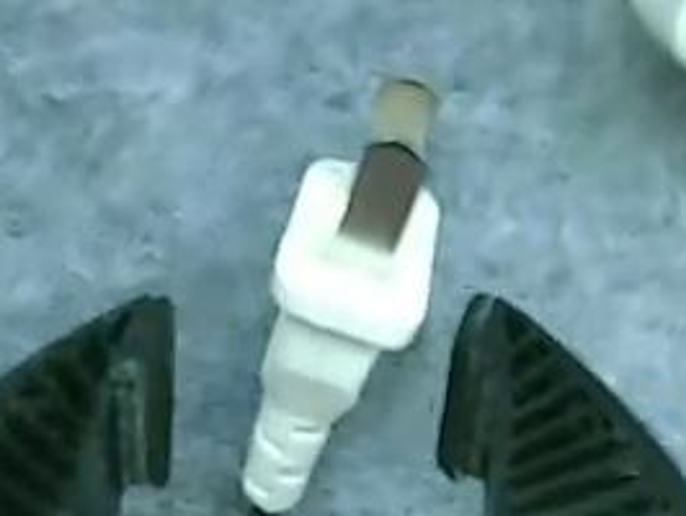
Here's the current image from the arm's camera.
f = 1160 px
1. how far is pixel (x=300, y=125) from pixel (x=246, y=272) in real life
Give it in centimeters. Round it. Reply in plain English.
The actual distance between pixel (x=246, y=272) and pixel (x=300, y=125) is close to 2 centimeters.
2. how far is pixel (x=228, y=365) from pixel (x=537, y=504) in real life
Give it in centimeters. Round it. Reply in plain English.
The actual distance between pixel (x=537, y=504) and pixel (x=228, y=365) is close to 5 centimeters.
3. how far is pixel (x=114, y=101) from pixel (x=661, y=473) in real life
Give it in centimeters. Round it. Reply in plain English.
The actual distance between pixel (x=661, y=473) and pixel (x=114, y=101) is close to 7 centimeters.
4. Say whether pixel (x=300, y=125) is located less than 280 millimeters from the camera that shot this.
Yep
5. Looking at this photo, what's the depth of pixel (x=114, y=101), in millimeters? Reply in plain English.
In this image, the depth of pixel (x=114, y=101) is roughly 124 millimeters.
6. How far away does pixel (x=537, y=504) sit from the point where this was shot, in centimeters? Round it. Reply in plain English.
Seen from the camera, pixel (x=537, y=504) lies at a depth of 10 centimeters.
